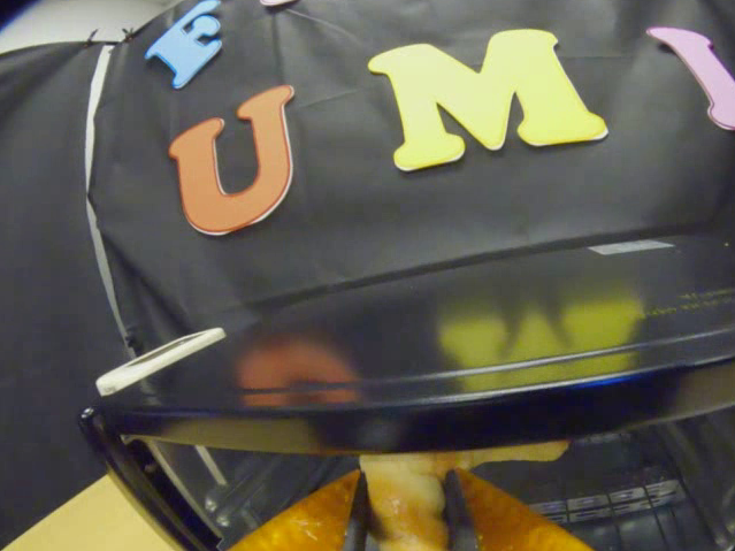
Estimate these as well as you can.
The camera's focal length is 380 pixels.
> Would the spot at (203, 94) be farther from the viewpoint than the spot at (661, 100)?
Yes.
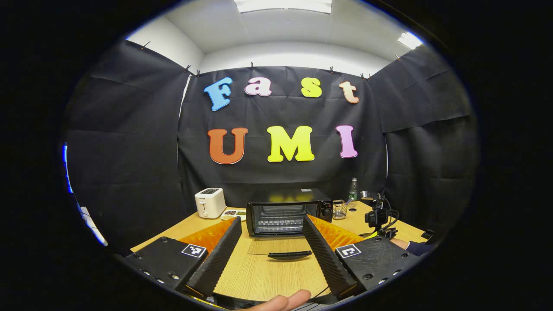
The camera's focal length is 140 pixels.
> Would the door handle at (289, 255) be farther from the viewpoint than the white toaster at (210, 202)?
No.
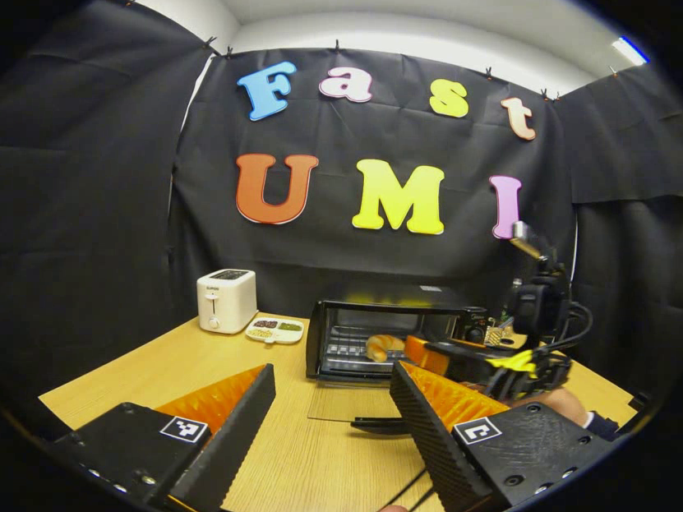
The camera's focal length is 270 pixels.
> Would the white toaster at (227, 299) be farther from the viewpoint than the lowered door at (346, 403)?
Yes.
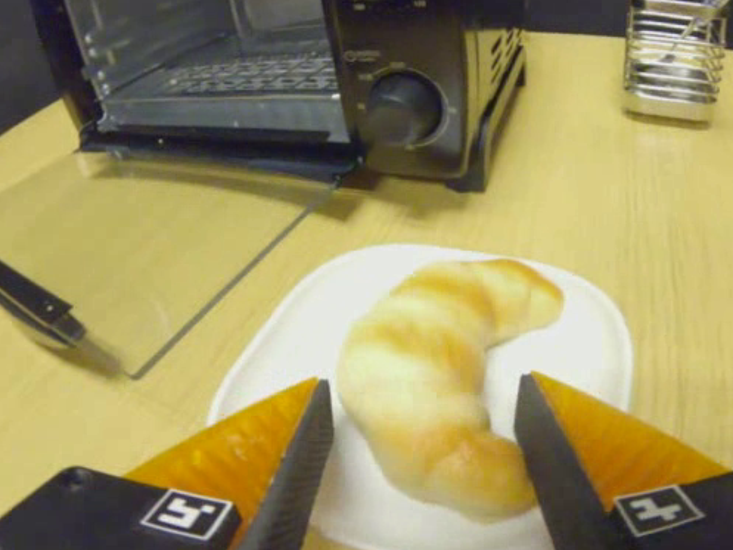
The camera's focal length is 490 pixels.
> Would the oven at (295, 15) be farther from the viewpoint than the white plate at (568, 354)?
Yes.
